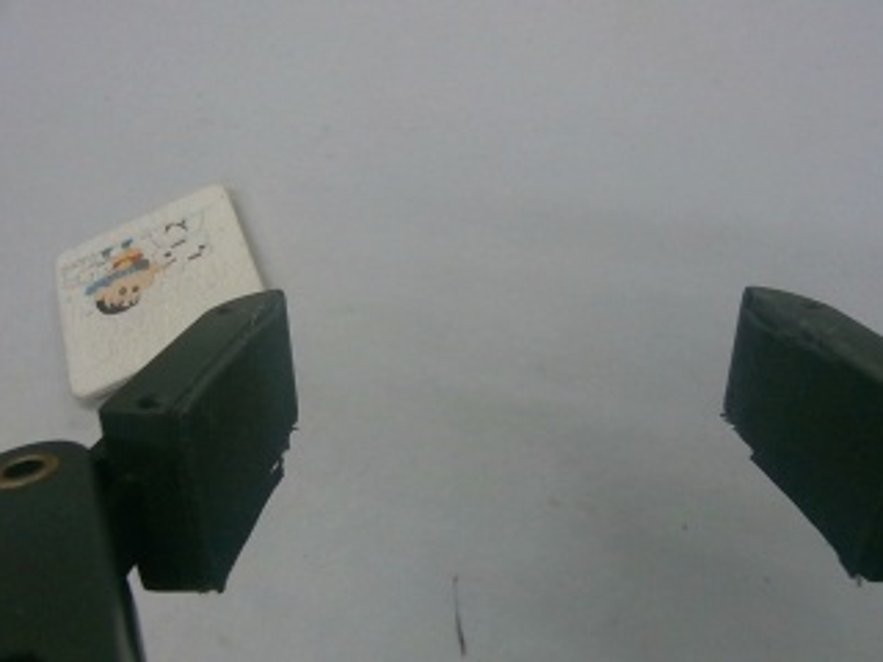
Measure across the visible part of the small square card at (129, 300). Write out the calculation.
True span ≈ 5.7 cm
Edge pixels: (64, 331), (247, 247)
Apparent span = sqrt((247 - 64)^2 + (331 - 247)^2) = 201 px
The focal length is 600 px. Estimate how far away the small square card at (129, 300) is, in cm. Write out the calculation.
Distance from the camera = focal length * true span / apparent span = 600 * 5.7 / 201 = 17.0 cm
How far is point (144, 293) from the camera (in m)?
0.174
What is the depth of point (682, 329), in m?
0.152
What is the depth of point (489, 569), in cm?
12.8
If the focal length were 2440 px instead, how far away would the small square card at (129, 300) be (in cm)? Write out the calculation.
Distance from the camera = focal length * true span / apparent span = 2440 * 5.7 / 201 = 69.2 cm
